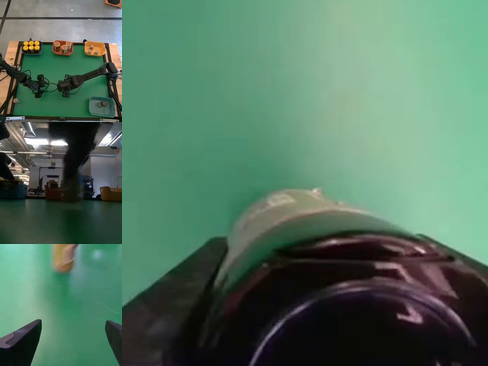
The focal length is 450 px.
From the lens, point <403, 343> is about 6.2 centimetres away.
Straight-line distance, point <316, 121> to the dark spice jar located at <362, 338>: 11.9 centimetres.
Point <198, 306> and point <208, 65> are 11.6 centimetres apart.
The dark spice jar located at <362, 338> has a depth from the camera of 6.1 centimetres.
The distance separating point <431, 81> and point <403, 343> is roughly 13.4 centimetres.
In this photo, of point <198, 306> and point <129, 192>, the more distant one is point <129, 192>.
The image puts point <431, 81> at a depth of 17.6 centimetres.
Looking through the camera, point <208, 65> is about 16.6 centimetres away.
